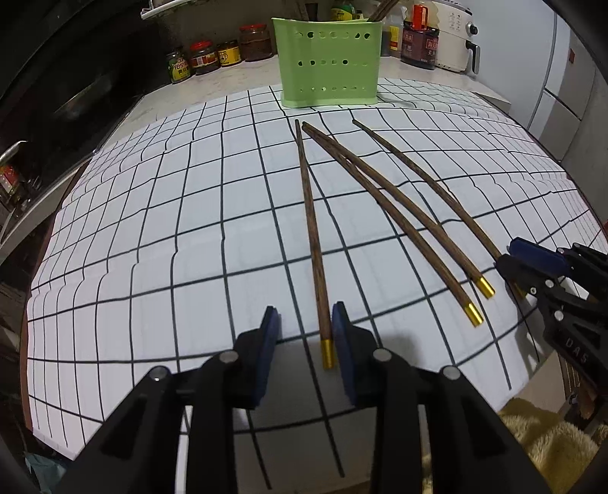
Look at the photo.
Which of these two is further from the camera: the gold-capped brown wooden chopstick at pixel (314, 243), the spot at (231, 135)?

The spot at (231, 135).

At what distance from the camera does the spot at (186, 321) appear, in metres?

0.130 m.

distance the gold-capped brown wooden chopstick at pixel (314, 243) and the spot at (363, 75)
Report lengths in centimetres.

26.1 cm.

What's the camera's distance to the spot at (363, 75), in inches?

9.4 in.

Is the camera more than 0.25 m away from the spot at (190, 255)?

No.

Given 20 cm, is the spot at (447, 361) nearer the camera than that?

Yes.

